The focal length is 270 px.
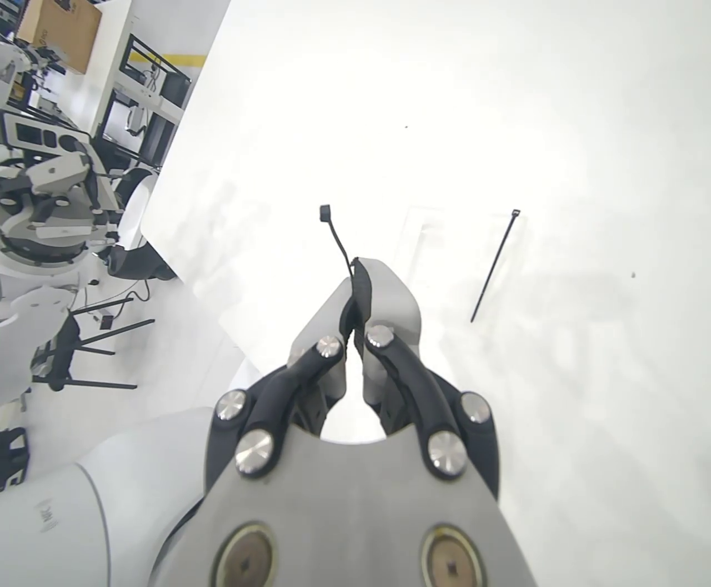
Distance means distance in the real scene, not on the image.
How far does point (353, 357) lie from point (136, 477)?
15.10 inches

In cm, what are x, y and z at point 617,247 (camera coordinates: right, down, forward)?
(19.4, -2.4, 18.9)

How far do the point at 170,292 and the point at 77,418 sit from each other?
189.4cm

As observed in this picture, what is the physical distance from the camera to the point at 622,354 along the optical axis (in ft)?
0.598

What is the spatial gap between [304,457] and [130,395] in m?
2.686

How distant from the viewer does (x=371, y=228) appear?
29.1cm

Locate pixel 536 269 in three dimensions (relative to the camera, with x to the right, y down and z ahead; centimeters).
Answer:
(14.9, -0.9, 21.2)

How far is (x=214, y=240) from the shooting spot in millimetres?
441

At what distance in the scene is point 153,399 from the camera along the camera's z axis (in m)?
1.752

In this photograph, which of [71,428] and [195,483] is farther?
[71,428]

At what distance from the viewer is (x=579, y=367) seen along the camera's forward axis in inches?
7.59

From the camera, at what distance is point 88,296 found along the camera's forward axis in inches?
92.52

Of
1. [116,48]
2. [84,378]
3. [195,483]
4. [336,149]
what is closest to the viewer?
[336,149]

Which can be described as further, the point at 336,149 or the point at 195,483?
the point at 195,483

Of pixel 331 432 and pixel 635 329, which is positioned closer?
pixel 635 329

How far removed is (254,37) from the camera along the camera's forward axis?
458mm

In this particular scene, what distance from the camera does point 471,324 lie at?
0.229m

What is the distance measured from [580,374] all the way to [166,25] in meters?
3.408

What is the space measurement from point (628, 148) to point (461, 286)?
156 mm

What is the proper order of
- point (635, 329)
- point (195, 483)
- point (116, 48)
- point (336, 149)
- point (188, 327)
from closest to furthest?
1. point (635, 329)
2. point (336, 149)
3. point (195, 483)
4. point (116, 48)
5. point (188, 327)

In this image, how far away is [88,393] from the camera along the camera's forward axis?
2.264 m

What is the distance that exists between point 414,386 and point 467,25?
0.366 meters

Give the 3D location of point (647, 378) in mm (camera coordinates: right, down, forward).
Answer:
(202, 69, 175)
